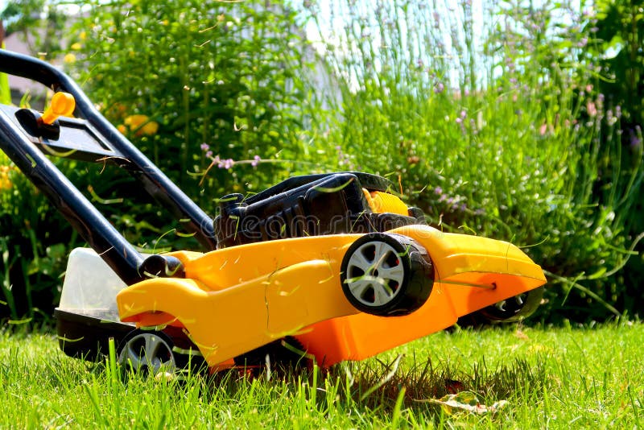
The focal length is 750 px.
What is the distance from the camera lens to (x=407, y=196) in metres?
2.94

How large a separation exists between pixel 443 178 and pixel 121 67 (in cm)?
148

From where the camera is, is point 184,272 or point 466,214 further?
point 466,214

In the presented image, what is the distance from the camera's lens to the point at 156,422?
1206mm

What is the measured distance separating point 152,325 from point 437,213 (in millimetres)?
1522

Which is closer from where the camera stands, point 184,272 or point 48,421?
point 48,421

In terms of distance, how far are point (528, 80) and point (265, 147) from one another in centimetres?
118

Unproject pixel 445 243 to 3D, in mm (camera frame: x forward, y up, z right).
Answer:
(1422, -54, 234)

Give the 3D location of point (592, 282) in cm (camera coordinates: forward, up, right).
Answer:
(322, -29, 116)

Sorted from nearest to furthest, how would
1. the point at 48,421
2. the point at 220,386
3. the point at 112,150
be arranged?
the point at 48,421 → the point at 220,386 → the point at 112,150

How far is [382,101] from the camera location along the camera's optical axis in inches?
118

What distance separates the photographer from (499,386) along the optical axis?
5.54 feet

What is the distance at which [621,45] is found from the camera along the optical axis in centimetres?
369

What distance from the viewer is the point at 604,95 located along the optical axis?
3.67 meters

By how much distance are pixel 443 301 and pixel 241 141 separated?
172cm

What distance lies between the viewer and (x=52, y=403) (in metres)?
1.37

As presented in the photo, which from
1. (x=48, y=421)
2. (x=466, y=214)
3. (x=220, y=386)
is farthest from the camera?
(x=466, y=214)

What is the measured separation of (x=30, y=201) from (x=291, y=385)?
2056 millimetres

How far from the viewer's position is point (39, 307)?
3289 mm

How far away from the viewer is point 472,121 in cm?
289

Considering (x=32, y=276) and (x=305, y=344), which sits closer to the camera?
(x=305, y=344)

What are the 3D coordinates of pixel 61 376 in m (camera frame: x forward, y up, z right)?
(1.75, -0.38, -0.61)

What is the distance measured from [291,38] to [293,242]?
193cm
